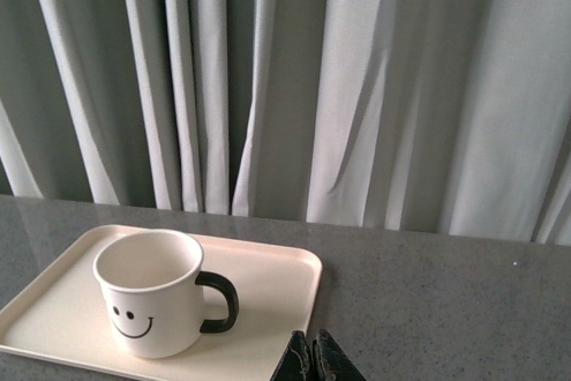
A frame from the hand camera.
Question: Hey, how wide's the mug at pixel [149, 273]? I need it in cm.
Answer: 8.8cm

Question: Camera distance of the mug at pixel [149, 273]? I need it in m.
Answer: 0.454m

